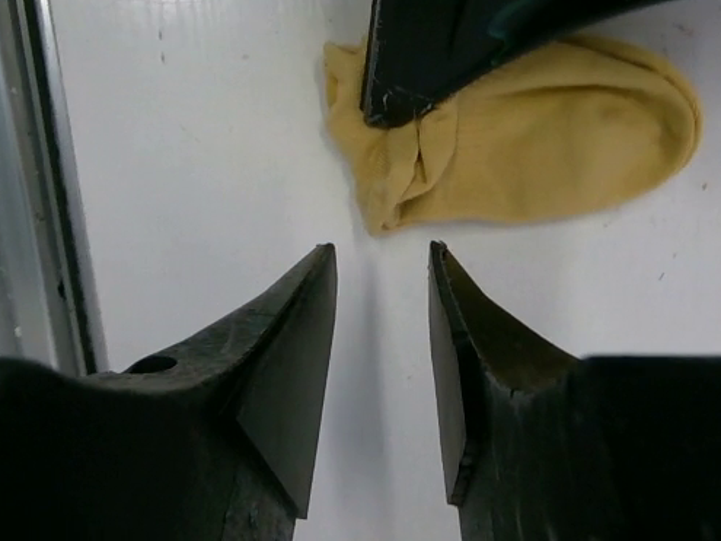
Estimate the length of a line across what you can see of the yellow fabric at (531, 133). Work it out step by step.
True size ≈ 12.9 cm
Edges: (334, 139), (700, 128)
Size in the image = √((700 - 334)² + (139 - 128)²) = 366 px
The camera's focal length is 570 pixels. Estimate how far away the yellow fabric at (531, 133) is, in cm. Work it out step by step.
Depth = focal length × true size / size in the image = 570 × 12.9 / 366 = 20.1 cm
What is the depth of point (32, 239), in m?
0.195
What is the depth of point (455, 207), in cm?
20.8
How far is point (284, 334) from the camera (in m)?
0.093
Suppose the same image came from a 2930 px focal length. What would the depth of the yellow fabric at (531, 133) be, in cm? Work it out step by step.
Depth = focal length × true size / size in the image = 2930 × 12.9 / 366 = 103.3 cm
